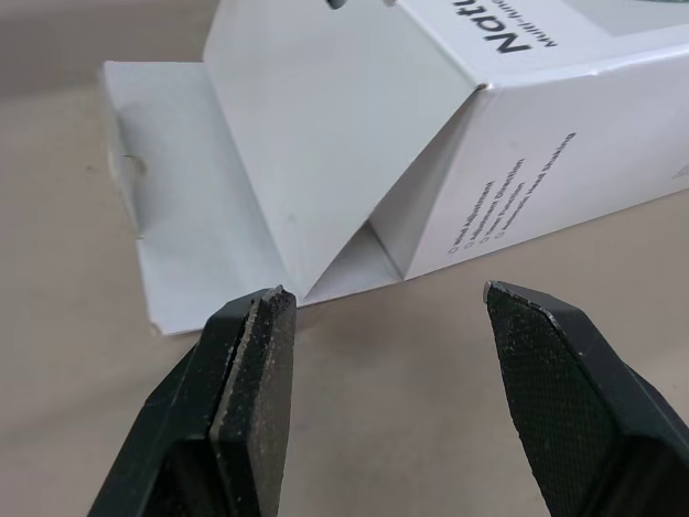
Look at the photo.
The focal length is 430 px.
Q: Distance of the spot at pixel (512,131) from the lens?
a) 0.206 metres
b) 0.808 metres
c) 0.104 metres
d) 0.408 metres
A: c) 0.104 metres
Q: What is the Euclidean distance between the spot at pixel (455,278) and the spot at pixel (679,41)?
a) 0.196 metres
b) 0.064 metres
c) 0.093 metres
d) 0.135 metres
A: c) 0.093 metres
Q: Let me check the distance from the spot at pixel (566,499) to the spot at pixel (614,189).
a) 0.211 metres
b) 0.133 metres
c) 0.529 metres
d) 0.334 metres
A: b) 0.133 metres
